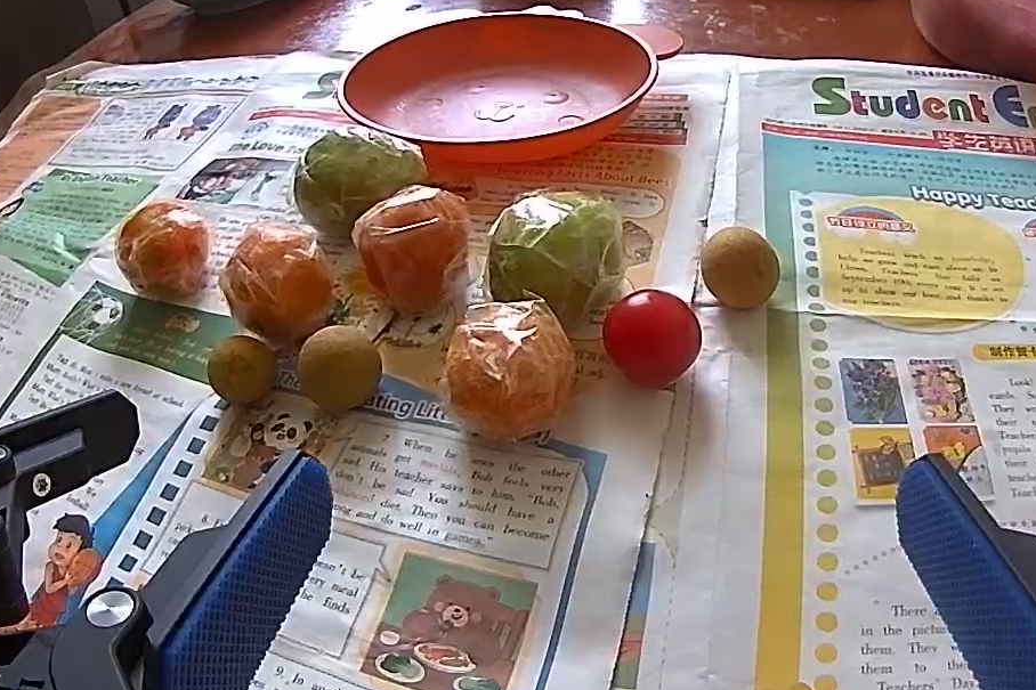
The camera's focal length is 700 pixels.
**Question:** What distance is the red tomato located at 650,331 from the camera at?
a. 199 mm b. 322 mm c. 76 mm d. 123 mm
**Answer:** a.

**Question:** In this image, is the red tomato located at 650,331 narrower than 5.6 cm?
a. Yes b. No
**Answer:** a.

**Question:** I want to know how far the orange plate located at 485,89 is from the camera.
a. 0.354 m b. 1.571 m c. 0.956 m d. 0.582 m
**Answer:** a.

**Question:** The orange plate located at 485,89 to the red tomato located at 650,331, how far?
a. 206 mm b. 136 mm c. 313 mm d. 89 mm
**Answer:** a.

